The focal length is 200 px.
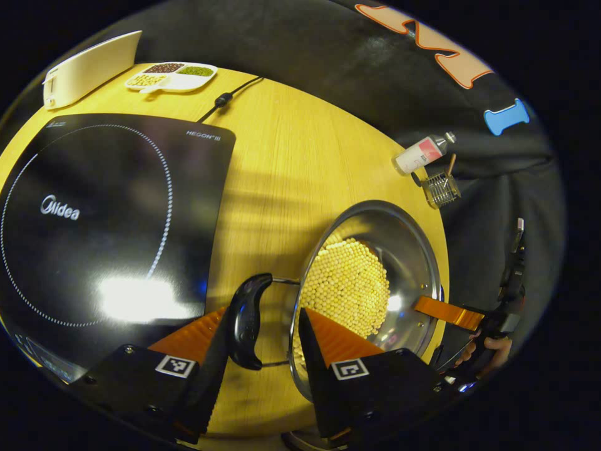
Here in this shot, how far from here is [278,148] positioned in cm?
26.5

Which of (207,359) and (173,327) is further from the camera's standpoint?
(173,327)

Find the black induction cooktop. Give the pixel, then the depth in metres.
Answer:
(106, 213), 0.094 metres

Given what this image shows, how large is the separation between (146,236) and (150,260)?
20mm

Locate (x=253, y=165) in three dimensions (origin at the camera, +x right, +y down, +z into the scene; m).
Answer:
(-0.057, -0.086, 0.235)

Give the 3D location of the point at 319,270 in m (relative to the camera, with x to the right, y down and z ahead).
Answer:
(0.023, 0.059, 0.224)

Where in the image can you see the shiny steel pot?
[369, 294]

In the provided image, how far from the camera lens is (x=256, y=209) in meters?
0.22

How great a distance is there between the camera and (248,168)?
23.0cm

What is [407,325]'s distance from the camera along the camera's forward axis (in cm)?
23.9

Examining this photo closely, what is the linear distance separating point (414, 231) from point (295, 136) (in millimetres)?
243

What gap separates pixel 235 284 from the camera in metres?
0.18

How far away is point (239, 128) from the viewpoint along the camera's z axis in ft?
0.80

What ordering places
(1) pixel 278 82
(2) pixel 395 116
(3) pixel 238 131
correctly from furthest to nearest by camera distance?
(2) pixel 395 116, (1) pixel 278 82, (3) pixel 238 131

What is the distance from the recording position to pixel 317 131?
33.0 cm

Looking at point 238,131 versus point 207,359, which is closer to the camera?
point 207,359

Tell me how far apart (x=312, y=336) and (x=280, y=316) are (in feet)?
0.32

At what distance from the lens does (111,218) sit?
9.6cm

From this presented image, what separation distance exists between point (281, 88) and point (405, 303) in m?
0.51

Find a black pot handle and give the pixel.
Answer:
(245, 321)
